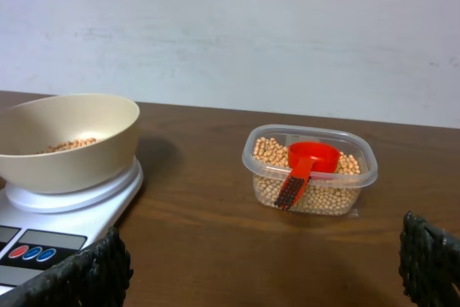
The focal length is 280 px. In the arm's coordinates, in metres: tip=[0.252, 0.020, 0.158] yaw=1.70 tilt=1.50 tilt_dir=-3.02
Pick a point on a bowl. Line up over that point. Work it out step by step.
Bowl: pixel (50, 120)
Going straight down, the gripper lands: below the picture
Error right in the picture: about -0.271 m
Error up in the picture: about 0.271 m
Picture right, in the arm's axes = (cos(yaw), sin(yaw)) = (cos(1.70), sin(1.70)) = (-0.129, 0.992)
Picture up, in the arm's axes = (-sin(yaw), cos(yaw)) = (-0.992, -0.129)
Move = error right * picture right + error up * picture up = -0.271 * (-0.129, 0.992) + 0.271 * (-0.992, -0.129) = (-0.234, -0.304) m
Goal = tip + move = (0.252, 0.020) + (-0.234, -0.304) = (0.018, -0.284) m
Distance to move = sqrt((-0.234)^2 + (-0.304)^2) = 0.384 m
Lined up before moving (within 0.02 m)? 0.384 >= 0.02, so no
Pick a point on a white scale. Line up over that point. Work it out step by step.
White scale: pixel (43, 226)
Going straight down, the gripper lands: below the picture
Error right in the picture: about -0.214 m
Error up in the picture: about 0.144 m
Picture right, in the arm's axes = (cos(yaw), sin(yaw)) = (cos(1.70), sin(1.70)) = (-0.129, 0.992)
Picture up, in the arm's axes = (-sin(yaw), cos(yaw)) = (-0.992, -0.129)
Move = error right * picture right + error up * picture up = -0.214 * (-0.129, 0.992) + 0.144 * (-0.992, -0.129) = (-0.115, -0.231) m
Goal = tip + move = (0.252, 0.020) + (-0.115, -0.231) = (0.137, -0.211) m
Distance to move = sqrt((-0.115)^2 + (-0.231)^2) = 0.258 m
Lined up before moving (within 0.02 m)? 0.258 >= 0.02, so no
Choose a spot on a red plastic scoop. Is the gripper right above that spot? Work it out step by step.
Red plastic scoop: pixel (319, 152)
Going straight down, the gripper lands: below the picture
Error right in the picture: about 0.090 m
Error up in the picture: about 0.258 m
Picture right, in the arm's axes = (cos(yaw), sin(yaw)) = (cos(1.70), sin(1.70)) = (-0.129, 0.992)
Picture up, in the arm's axes = (-sin(yaw), cos(yaw)) = (-0.992, -0.129)
Move = error right * picture right + error up * picture up = 0.090 * (-0.129, 0.992) + 0.258 * (-0.992, -0.129) = (-0.268, 0.056) m
Goal = tip + move = (0.252, 0.020) + (-0.268, 0.056) = (-0.016, 0.076) m
Distance to move = sqrt((-0.268)^2 + 0.056^2) = 0.274 m
Lined up (within 0.02 m)? 0.274 >= 0.02, so no
